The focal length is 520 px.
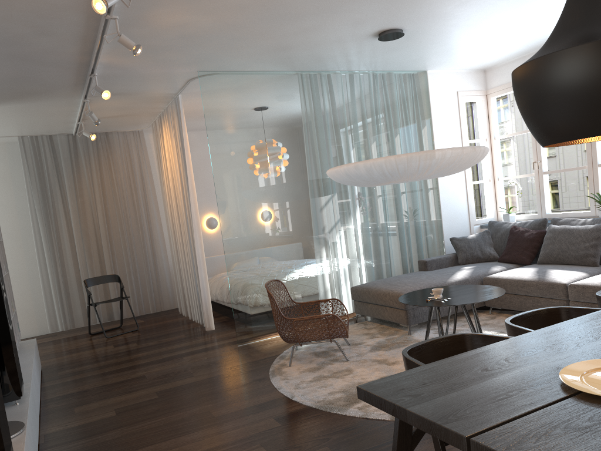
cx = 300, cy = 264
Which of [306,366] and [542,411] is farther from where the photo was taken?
[306,366]

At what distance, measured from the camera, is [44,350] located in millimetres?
6458

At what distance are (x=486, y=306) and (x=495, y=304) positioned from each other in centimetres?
13

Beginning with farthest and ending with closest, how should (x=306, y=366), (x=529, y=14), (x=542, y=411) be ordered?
1. (x=529, y=14)
2. (x=306, y=366)
3. (x=542, y=411)

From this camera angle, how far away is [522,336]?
2.17 metres

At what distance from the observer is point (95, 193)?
24.5ft

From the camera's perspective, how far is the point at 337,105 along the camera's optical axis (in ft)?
19.0

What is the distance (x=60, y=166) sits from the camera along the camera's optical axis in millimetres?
7291

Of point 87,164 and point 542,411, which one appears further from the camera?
point 87,164

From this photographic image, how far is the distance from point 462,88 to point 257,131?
289 centimetres

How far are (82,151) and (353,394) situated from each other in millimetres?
5676

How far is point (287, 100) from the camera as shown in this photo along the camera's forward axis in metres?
5.53

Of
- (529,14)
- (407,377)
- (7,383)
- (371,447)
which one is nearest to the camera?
(407,377)

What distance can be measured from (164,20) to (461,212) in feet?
14.3

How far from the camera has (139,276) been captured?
25.5 ft

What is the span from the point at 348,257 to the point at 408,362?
12.7 feet

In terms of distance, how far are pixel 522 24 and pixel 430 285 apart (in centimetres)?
264

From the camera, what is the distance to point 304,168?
5.65 meters

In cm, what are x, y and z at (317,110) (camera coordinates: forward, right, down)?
(569, 19, -169)

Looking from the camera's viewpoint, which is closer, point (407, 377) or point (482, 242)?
point (407, 377)

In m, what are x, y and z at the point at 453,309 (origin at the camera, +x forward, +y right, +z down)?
(5.15, 1.52, 0.45)

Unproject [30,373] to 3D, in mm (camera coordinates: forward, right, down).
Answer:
(4066, -2113, 851)

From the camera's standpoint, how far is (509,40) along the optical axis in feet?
17.9
